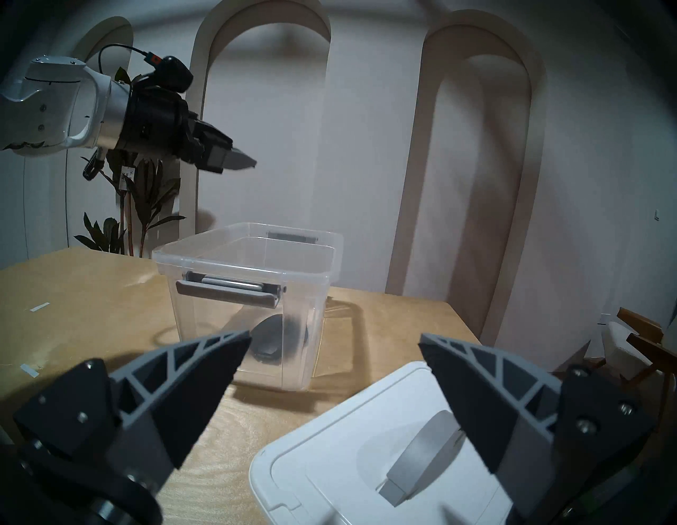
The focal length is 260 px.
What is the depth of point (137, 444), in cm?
4.8
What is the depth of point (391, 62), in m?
1.264
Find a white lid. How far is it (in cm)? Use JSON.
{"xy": [323, 473], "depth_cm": 20.2}
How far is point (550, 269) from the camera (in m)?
1.474
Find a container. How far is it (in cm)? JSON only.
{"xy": [255, 277], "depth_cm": 23.7}
